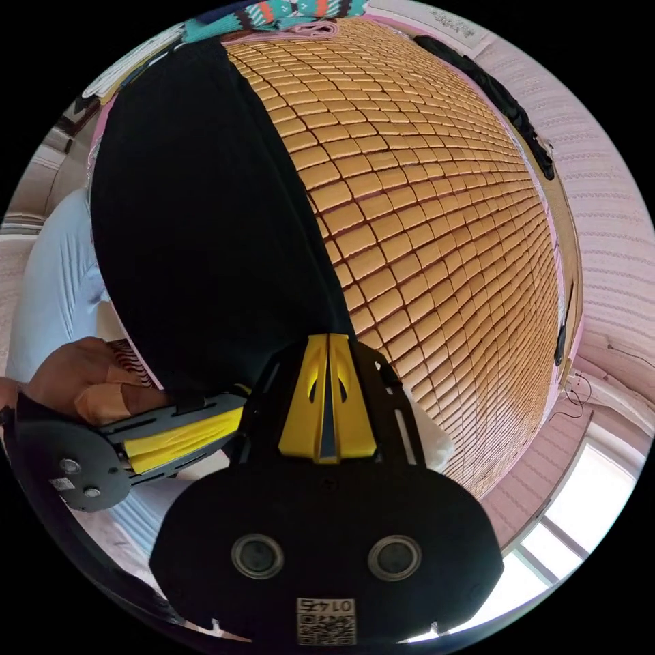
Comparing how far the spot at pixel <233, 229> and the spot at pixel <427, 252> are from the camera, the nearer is the spot at pixel <233, 229>.
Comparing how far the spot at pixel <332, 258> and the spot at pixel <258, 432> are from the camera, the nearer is the spot at pixel <258, 432>.
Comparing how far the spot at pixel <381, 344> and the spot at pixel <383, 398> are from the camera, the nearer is the spot at pixel <383, 398>.
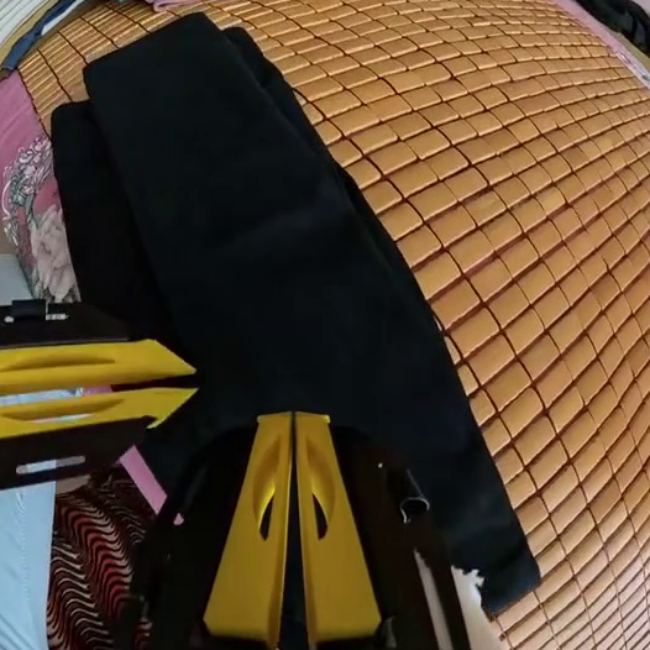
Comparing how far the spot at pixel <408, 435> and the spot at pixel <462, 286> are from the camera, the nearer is the spot at pixel <408, 435>.
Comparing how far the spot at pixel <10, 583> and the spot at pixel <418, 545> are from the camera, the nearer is the spot at pixel <418, 545>.
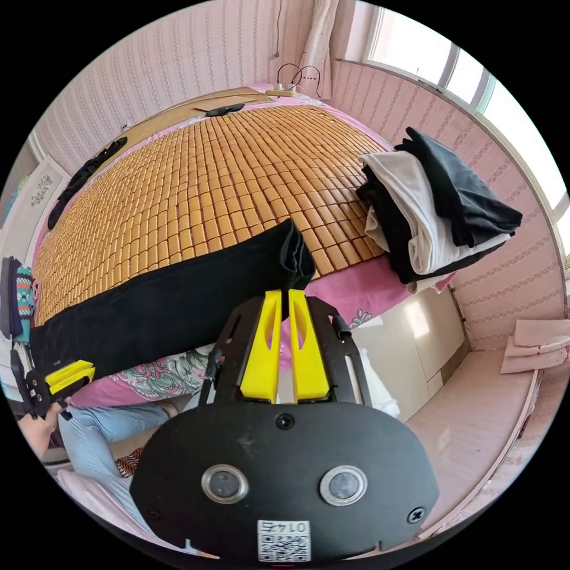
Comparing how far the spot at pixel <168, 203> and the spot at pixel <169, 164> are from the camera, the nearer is the spot at pixel <168, 203>.
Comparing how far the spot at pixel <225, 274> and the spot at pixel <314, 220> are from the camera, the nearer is the spot at pixel <225, 274>.
